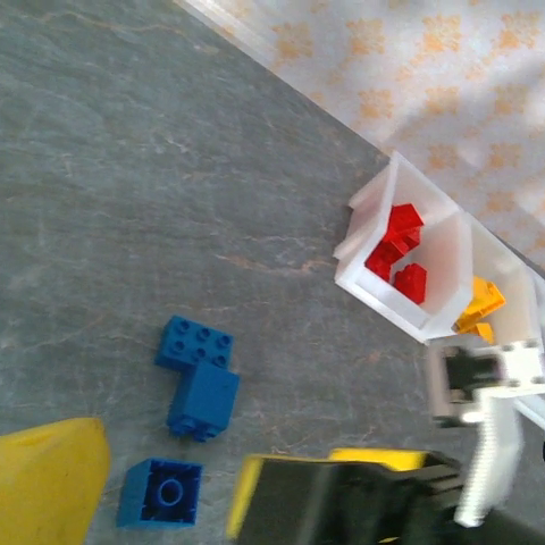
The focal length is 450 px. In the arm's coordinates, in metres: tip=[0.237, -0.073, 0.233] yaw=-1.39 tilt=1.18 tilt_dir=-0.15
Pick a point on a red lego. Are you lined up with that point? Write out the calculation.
Red lego: pixel (410, 281)
Going straight down, the gripper lands at: (70, 526)
Gap right in the picture ≈ 0.270 m
Gap up in the picture ≈ 0.254 m
Picture right, in the arm's axes = (cos(yaw), sin(yaw)) = (cos(-1.39), sin(-1.39)) = (0.180, -0.984)
Picture up, in the arm's axes = (-sin(yaw), cos(yaw)) = (0.984, 0.180)
Move = gap right × picture right + gap up × picture up = 0.270 × (0.180, -0.984) + 0.254 × (0.984, 0.180) = (0.299, -0.220) m
Target = tip + move = (0.237, -0.073) + (0.299, -0.220) = (0.536, -0.293) m
Length of the move = √(0.299² + (-0.220)²) = 0.371 m
Lined up (within 0.02 m)? 0.371 ≥ 0.02, so no
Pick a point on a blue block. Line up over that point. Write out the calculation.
Blue block: pixel (160, 488)
Going straight down, the gripper lands at: (70, 526)
Gap right in the picture ≈ 0.033 m
Gap up in the picture ≈ 0.017 m
Picture right, in the arm's axes = (cos(yaw), sin(yaw)) = (cos(-1.39), sin(-1.39)) = (0.180, -0.984)
Picture up, in the arm's axes = (-sin(yaw), cos(yaw)) = (0.984, 0.180)
Move = gap right × picture right + gap up × picture up = 0.033 × (0.180, -0.984) + 0.017 × (0.984, 0.180) = (0.023, -0.029) m
Target = tip + move = (0.237, -0.073) + (0.023, -0.029) = (0.260, -0.102) m
Length of the move = √(0.023² + (-0.029)²) = 0.037 m
Lined up before moving (within 0.02 m)? 0.037 ≥ 0.02, so no
